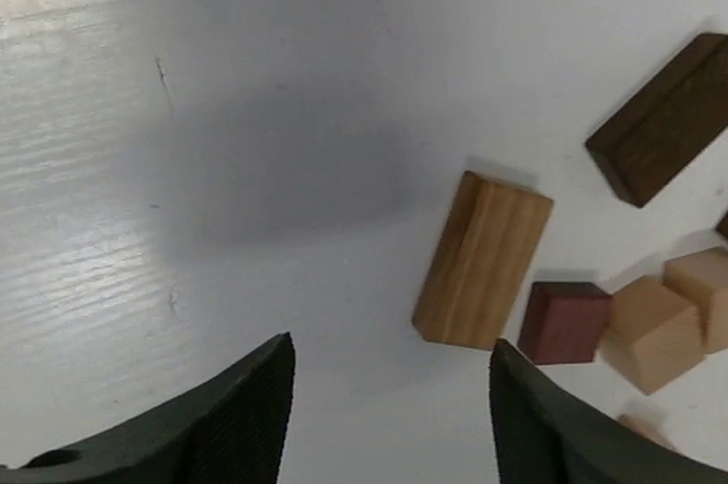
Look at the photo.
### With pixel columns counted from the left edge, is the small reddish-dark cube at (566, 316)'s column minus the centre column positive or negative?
positive

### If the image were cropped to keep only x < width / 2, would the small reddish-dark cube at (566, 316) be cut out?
yes

